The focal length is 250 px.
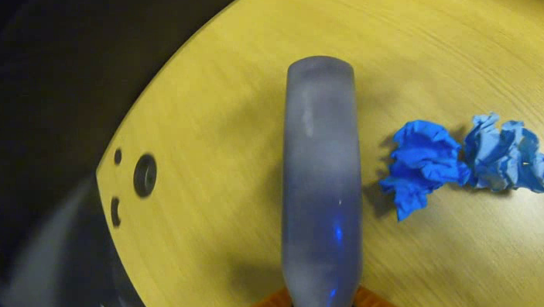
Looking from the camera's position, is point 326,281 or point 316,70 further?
point 316,70

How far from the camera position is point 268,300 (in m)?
0.108

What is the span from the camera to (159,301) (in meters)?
0.221

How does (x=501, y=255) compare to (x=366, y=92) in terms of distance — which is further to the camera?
(x=366, y=92)

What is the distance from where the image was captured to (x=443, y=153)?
4.10 inches

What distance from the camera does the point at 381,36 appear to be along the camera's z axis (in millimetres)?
168

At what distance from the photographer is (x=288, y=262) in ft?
0.326

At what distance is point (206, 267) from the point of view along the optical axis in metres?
0.195

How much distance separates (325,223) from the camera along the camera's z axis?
0.324 feet

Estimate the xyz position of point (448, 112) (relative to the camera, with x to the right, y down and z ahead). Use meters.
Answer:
(0.111, -0.034, 0.128)

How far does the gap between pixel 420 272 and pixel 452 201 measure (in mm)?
52

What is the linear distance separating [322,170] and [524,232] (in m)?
0.135

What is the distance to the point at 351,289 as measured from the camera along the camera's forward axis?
3.55 inches

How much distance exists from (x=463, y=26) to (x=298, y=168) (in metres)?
0.194

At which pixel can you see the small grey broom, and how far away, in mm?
(321,187), 104 mm

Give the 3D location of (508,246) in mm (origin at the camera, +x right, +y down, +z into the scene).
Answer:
(136, 60, 85)

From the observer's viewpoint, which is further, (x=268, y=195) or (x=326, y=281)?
(x=268, y=195)

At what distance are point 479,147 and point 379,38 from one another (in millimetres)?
131

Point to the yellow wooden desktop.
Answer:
(264, 125)
